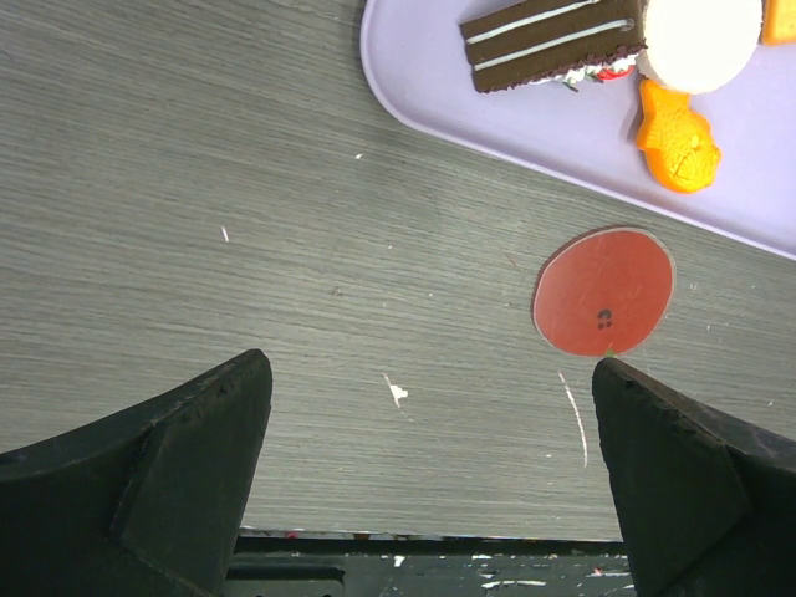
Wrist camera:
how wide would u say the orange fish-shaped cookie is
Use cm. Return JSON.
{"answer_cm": 3.5}
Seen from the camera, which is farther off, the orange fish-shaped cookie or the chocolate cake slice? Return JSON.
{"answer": "orange fish-shaped cookie"}
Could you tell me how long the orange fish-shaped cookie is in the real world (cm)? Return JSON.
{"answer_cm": 6.2}
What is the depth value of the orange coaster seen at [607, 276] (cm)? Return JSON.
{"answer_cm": 30.0}
